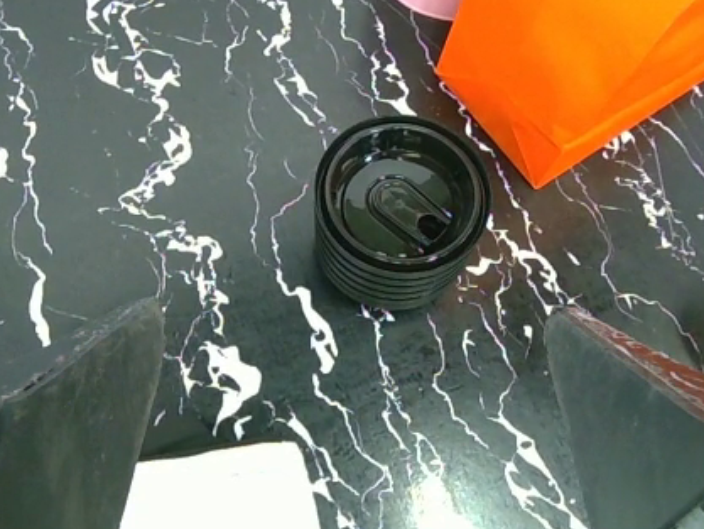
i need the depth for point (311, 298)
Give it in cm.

39 cm from the camera.

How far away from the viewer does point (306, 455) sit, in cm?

Somewhere near 35 cm.

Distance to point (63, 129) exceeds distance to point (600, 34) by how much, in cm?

Around 10 cm, I think.

